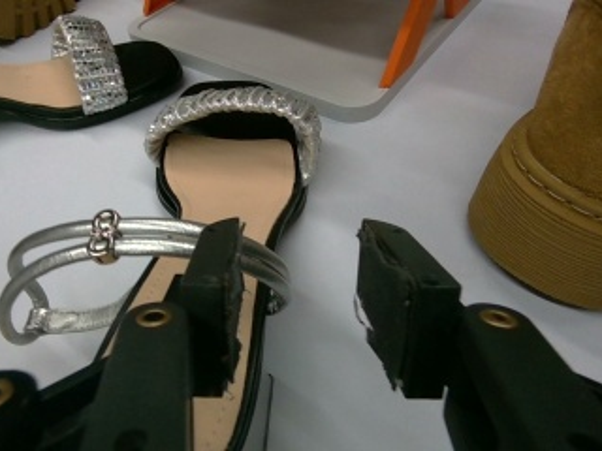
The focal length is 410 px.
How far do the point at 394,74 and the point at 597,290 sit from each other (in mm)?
165

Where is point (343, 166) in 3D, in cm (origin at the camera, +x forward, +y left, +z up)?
(24.5, -2.4, 3.5)

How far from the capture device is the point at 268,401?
0.536 feet

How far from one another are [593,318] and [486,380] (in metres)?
0.157

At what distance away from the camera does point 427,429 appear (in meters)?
0.157

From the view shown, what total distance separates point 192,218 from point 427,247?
0.115m

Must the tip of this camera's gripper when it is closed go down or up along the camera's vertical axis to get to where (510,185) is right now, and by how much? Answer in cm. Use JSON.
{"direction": "up", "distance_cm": 2.5}

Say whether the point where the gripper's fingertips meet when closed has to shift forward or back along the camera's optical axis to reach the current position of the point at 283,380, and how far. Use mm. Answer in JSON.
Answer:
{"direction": "forward", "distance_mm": 56}

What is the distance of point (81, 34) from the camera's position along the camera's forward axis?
264mm

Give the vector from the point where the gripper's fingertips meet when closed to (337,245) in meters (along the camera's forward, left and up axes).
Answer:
(0.098, -0.020, -0.001)

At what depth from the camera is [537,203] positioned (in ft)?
0.552

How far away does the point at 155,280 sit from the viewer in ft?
0.483

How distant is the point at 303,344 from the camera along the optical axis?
17.8cm

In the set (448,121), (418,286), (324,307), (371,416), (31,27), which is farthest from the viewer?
(31,27)

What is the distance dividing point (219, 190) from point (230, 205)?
1.4cm

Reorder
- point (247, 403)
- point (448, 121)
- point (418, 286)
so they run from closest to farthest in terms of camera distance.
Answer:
point (418, 286), point (247, 403), point (448, 121)

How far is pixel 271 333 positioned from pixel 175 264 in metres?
0.055

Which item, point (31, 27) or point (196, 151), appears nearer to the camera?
point (196, 151)

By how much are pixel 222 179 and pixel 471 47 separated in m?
0.227

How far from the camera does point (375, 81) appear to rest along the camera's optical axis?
0.279 metres

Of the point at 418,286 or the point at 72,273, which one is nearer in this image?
the point at 418,286

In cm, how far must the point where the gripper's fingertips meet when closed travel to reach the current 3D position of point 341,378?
8.0

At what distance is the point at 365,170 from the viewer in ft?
0.795

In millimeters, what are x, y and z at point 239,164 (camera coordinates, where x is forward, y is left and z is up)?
(221, 34, 33)

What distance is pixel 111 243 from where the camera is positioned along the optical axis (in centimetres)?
9.6

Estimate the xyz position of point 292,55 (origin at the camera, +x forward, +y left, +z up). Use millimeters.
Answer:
(305, 7, 127)

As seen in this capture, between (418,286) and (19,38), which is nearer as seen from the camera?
(418,286)
